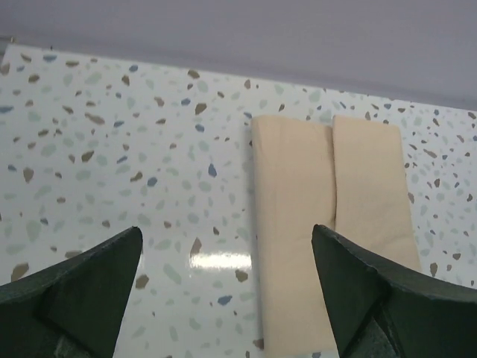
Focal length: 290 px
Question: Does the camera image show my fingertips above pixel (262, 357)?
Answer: yes

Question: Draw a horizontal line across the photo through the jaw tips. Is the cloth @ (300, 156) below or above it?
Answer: above

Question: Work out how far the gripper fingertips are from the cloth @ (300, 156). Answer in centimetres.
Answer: 32.0 cm

